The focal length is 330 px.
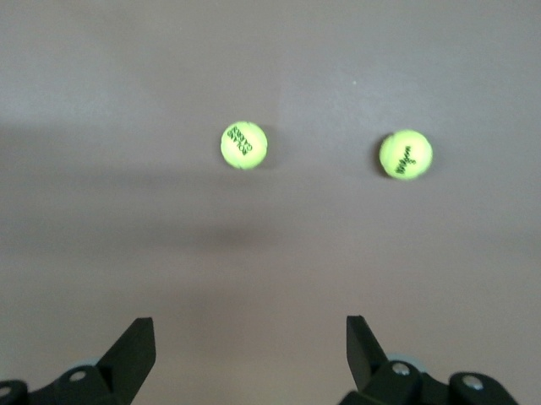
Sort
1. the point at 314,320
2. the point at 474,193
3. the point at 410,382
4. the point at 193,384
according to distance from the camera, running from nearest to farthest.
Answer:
1. the point at 410,382
2. the point at 474,193
3. the point at 314,320
4. the point at 193,384

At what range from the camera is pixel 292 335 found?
1.840ft

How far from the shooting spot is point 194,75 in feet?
1.639

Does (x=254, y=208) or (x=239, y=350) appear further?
(x=239, y=350)

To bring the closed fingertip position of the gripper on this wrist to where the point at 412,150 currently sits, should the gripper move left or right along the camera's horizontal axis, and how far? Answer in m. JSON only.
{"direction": "right", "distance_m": 0.197}

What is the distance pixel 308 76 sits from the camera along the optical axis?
485 millimetres

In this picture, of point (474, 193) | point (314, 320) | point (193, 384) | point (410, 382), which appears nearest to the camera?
point (410, 382)

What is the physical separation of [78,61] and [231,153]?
0.974 ft

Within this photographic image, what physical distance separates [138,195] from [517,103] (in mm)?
594

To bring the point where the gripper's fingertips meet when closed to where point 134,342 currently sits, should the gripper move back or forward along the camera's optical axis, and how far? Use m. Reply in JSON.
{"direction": "back", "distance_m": 0.036}

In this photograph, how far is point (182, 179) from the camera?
20.86 inches

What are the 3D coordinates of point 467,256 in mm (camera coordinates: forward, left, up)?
(511, -306, -84)

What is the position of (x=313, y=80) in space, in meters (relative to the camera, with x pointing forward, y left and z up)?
(0.485, -0.061, 0.184)

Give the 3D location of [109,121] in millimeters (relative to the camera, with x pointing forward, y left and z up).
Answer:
(524, 263, 132)

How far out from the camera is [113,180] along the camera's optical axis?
54.1 centimetres

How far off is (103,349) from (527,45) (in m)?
0.841

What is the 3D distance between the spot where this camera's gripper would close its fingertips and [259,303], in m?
0.407

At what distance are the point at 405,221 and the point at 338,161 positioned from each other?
14.1 cm

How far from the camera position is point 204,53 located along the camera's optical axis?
0.492 metres

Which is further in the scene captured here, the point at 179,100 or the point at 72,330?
the point at 72,330

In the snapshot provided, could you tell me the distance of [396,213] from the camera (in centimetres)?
50.9

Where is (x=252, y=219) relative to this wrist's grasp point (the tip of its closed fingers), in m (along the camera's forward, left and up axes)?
(0.367, 0.022, 0.034)

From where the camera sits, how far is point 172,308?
22.54 inches

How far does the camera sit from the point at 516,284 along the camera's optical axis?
1.678 ft

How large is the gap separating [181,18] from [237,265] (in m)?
0.394

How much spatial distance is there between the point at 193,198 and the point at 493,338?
542 mm
